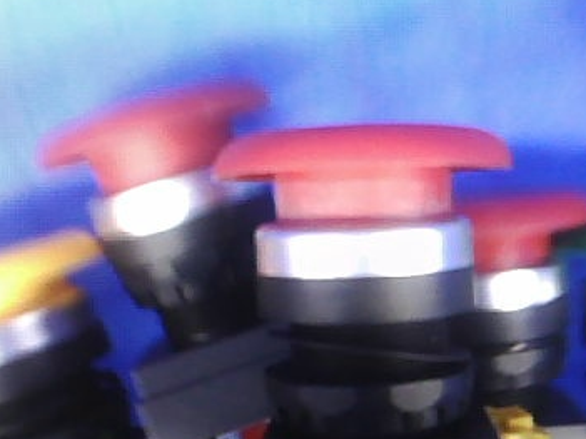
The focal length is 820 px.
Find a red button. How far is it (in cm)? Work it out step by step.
Pixel: (172, 134)
Endpoints: (49, 167), (236, 116)
Apparent size = √((236 − 49)² + (167 − 116)²) = 194 px
Physical size ≈ 3.3 cm
Distance = focal length × physical size / apparent size = 820 × 3.3 / 194 = 13.9 cm
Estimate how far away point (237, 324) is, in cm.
13.9
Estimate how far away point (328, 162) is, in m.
0.103
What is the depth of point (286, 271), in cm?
10.9
